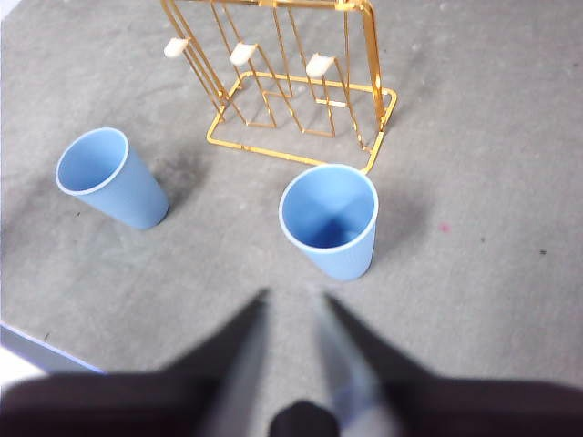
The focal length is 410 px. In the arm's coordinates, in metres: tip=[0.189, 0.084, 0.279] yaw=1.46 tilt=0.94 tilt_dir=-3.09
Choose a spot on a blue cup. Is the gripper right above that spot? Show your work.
Blue cup: pixel (100, 170)
Going straight down, the gripper lands at: (359, 408)
Gap right in the image ≈ -0.275 m
Gap up in the image ≈ 0.246 m
Image right, in the arm's axes = (cos(yaw), sin(yaw)) = (cos(1.46), sin(1.46)) = (0.111, 0.994)
Image up, in the arm's axes = (-sin(yaw), cos(yaw)) = (-0.994, 0.111)
Move = gap right * image right + gap up * image up = -0.275 * (0.111, 0.994) + 0.246 * (-0.994, 0.111) = (-0.275, -0.246) m
Goal = tip + move = (0.189, 0.084) + (-0.275, -0.246) = (-0.086, -0.162) m
Length of the move = sqrt((-0.275)^2 + (-0.246)^2) = 0.369 m
Lined up (within 0.02 m)? 0.369 >= 0.02, so no
